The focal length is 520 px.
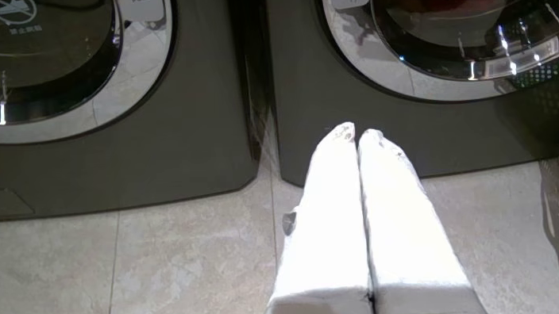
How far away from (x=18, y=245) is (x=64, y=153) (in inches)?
12.44

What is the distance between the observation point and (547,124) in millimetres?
1021

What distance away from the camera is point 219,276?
106.1 centimetres

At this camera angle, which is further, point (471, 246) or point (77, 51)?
point (471, 246)

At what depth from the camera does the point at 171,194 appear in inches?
43.99

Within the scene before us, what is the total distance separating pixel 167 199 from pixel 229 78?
37.5 centimetres

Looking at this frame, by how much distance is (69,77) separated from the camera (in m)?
0.801

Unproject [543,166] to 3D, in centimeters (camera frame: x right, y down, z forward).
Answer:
(59.0, 1.9, 115.4)

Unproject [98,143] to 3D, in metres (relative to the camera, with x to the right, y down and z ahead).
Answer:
(-0.316, -0.023, 0.928)

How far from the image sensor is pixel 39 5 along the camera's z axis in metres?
0.680

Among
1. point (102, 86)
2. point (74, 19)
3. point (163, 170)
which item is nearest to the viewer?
point (74, 19)

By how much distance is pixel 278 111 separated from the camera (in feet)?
3.111

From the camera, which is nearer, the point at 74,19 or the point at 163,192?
the point at 74,19

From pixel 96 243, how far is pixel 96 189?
13.3cm

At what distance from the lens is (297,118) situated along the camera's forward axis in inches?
37.06

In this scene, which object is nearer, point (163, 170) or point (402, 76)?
point (402, 76)

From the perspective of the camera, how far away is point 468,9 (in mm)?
747

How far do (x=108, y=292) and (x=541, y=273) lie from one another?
87.2cm

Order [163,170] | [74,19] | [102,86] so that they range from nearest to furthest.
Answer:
1. [74,19]
2. [102,86]
3. [163,170]

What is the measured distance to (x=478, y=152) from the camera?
1.071 metres

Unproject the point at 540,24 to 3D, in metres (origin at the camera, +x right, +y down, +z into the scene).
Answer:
(0.394, -0.203, 0.786)

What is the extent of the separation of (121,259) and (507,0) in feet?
2.816

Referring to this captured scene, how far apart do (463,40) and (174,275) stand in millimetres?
702
